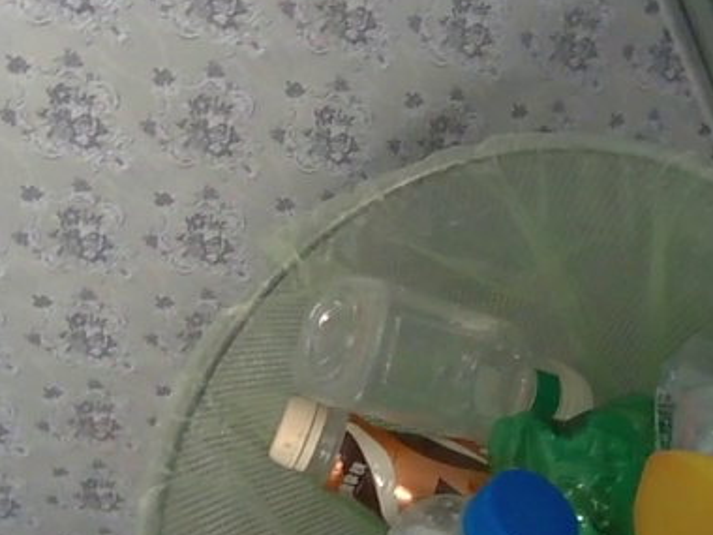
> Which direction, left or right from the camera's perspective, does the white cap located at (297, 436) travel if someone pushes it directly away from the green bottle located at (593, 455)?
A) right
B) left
B
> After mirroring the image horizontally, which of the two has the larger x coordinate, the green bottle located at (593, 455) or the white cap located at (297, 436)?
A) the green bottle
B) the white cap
B
